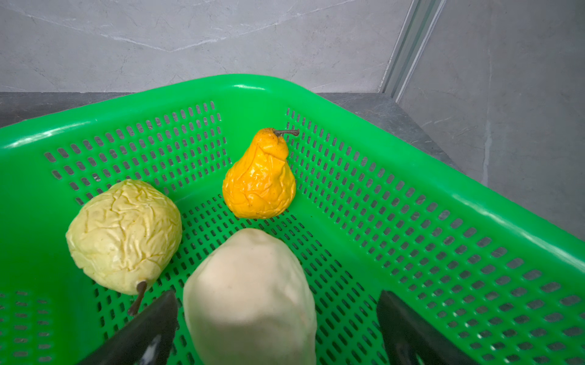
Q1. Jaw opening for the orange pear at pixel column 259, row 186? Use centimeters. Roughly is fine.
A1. 6 cm.

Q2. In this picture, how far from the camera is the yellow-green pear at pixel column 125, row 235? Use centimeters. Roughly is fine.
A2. 13 cm.

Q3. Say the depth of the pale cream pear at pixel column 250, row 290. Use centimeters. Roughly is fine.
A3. 10 cm.

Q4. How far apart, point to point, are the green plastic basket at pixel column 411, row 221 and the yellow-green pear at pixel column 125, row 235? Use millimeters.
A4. 186 mm.

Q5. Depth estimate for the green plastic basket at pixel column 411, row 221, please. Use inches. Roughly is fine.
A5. 6 in.

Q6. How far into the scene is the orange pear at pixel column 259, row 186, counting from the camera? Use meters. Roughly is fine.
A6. 0.17 m.

